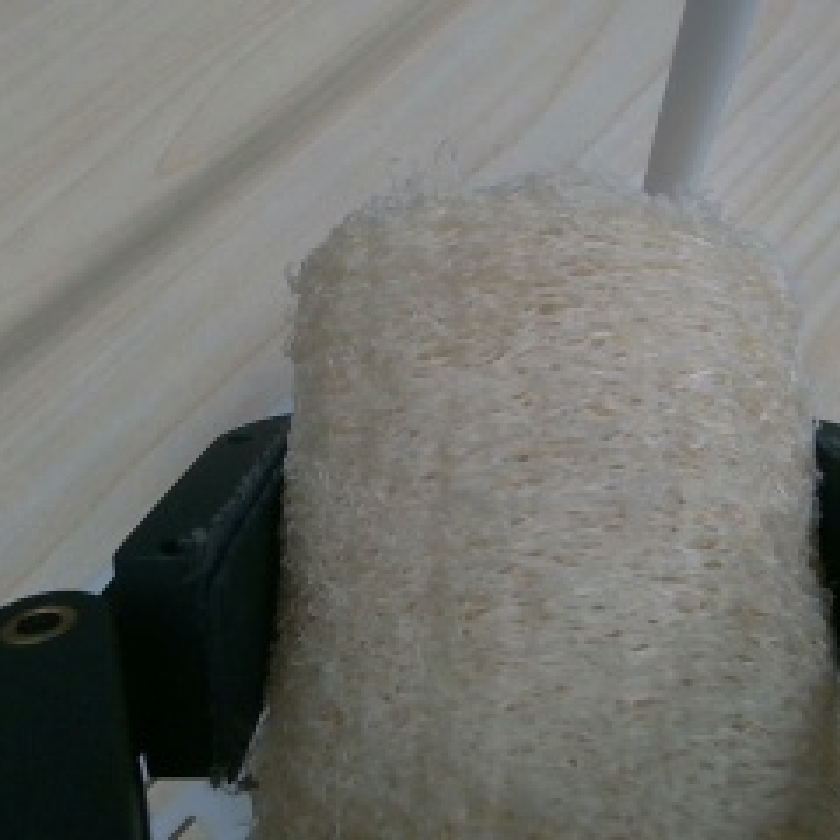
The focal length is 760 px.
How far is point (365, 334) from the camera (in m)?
0.064
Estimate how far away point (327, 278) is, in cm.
6.9
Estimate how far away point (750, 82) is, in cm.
17.2
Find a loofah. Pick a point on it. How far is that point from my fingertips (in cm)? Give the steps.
Where the fingertips would meet: at (541, 470), depth ≈ 11.4 cm
Loofah: at (554, 670), depth ≈ 5.4 cm
Ahead = object depth - fingertip depth = 5.4 - 11.4 = -6.0 cm
Right of the fingertips ≈ -0.4 cm
Down from the fingertips ≈ 1.0 cm
Total distance = √(ahead² + right² + down²) = √((-6.0)² + (-0.4)² + 1.0²) = 6.1 cm
